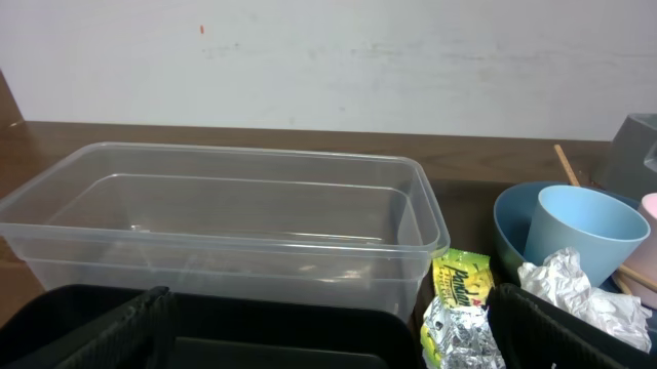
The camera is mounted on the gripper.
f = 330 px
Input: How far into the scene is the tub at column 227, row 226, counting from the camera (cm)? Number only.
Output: 36.3
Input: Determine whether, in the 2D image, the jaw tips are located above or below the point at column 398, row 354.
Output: above
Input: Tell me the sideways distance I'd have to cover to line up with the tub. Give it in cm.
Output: left by 11.3
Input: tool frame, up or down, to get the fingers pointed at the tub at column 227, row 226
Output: down
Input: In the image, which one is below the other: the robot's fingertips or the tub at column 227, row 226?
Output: the robot's fingertips
